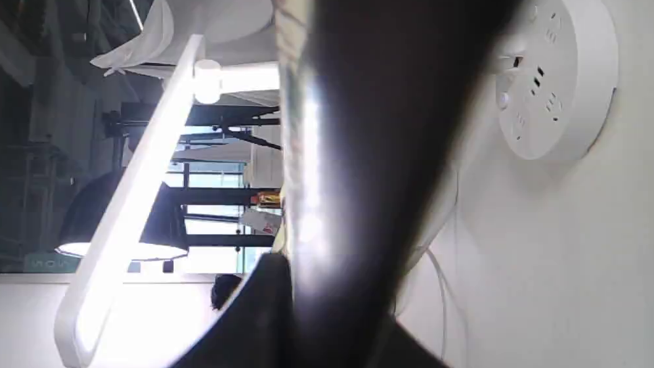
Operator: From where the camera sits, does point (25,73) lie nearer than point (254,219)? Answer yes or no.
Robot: no
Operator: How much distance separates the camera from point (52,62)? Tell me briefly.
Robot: That's 501.0cm.
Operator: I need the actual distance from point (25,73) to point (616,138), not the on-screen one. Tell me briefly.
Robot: Just about 505.7cm.
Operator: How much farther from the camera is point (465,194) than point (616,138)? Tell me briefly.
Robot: Approximately 30.0cm.
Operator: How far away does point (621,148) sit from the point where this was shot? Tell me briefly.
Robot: 45.2cm from the camera.
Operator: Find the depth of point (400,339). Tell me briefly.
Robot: Around 8.3cm.
